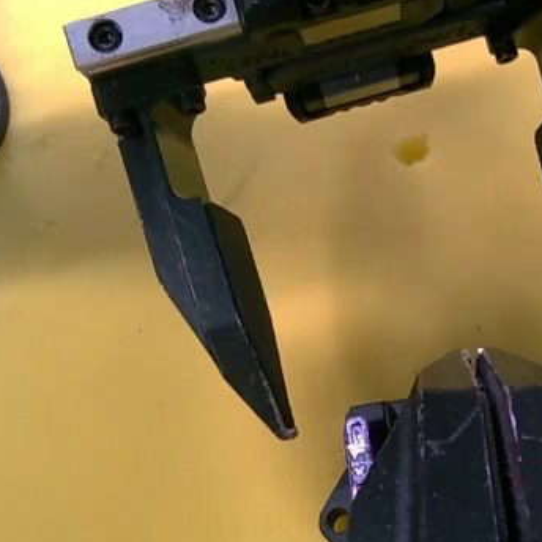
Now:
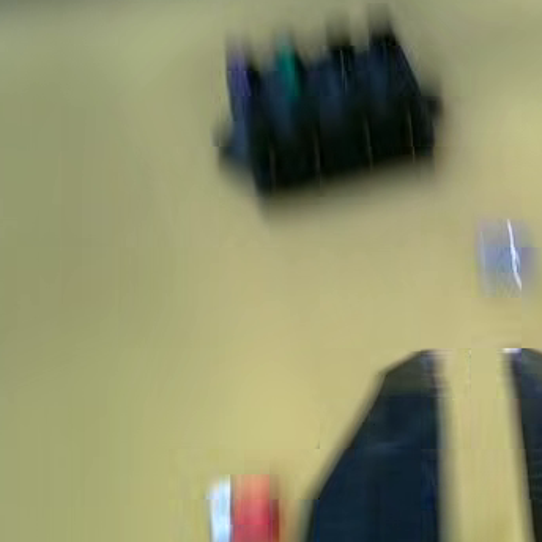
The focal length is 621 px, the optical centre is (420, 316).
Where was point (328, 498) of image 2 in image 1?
on the gripper
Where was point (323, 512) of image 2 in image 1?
on the gripper
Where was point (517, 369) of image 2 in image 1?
on the gripper
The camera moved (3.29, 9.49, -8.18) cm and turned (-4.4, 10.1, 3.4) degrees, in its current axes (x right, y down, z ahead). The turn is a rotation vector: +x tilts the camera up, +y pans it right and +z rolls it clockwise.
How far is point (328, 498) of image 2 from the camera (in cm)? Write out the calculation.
Match in image 1: it moves with the camera, so can't triangulate
Depth by eye ≈ 6.7 cm
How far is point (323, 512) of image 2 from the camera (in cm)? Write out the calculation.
Match in image 1: it moves with the camera, so can't triangulate
Depth by eye ≈ 6.6 cm
